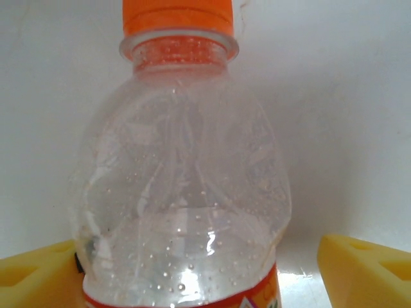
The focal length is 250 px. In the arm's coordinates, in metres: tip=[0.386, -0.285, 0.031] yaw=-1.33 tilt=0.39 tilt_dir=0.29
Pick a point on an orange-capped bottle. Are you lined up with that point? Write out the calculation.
Orange-capped bottle: pixel (183, 192)
Where the gripper would land: (210, 247)
Gap right in the picture ≈ -0.007 m
Gap up in the picture ≈ 0.025 m
Picture right, in the arm's axes = (cos(yaw), sin(yaw)) = (cos(-1.33), sin(-1.33)) = (0.238, -0.971)
Picture up, in the arm's axes = (-sin(yaw), cos(yaw)) = (0.971, 0.238)
Move = gap right × picture right + gap up × picture up = -0.007 × (0.238, -0.971) + 0.025 × (0.971, 0.238) = (0.023, 0.013) m
New position = tip + move = (0.386, -0.285) + (0.023, 0.013) = (0.409, -0.272) m
Distance to move = √(0.023² + 0.013²) = 0.026 m
Lined up (within 0.02 m)? 0.026 ≥ 0.02, so no
